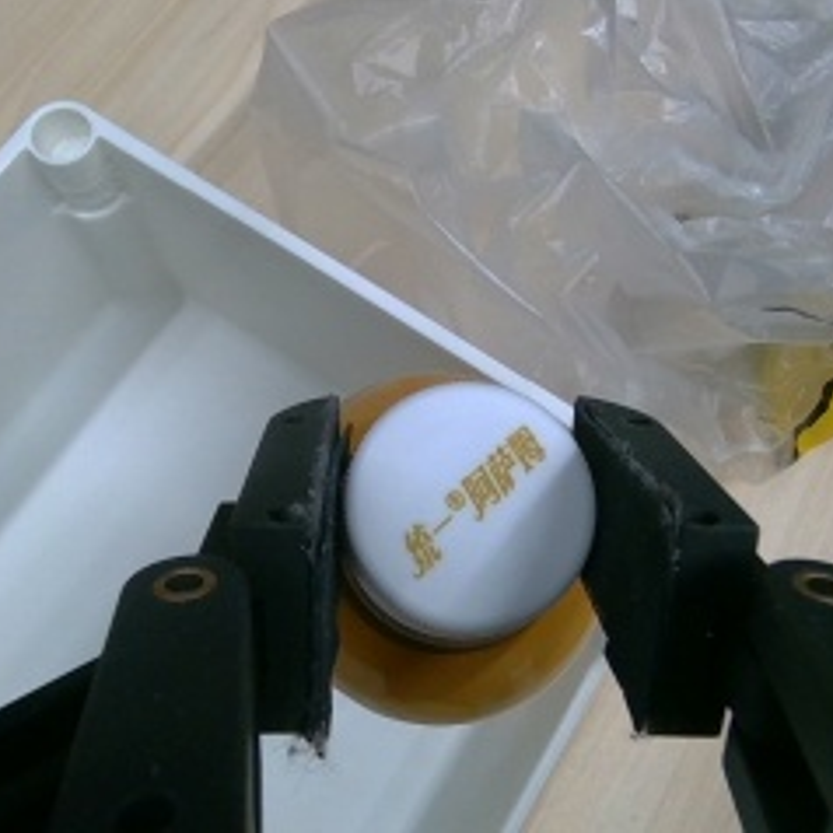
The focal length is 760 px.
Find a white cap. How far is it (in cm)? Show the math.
Location: (467, 512)
Endpoints: (469, 383), (469, 645)
Size in the image = 645 − 383 = 262 px
True size ≈ 3.1 cm
Depth = focal length × true size ÷ size in the image = 760 × 3.1 ÷ 262 = 9.0 cm
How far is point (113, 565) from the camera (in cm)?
24.5
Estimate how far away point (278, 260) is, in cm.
19.9
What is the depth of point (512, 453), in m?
0.093
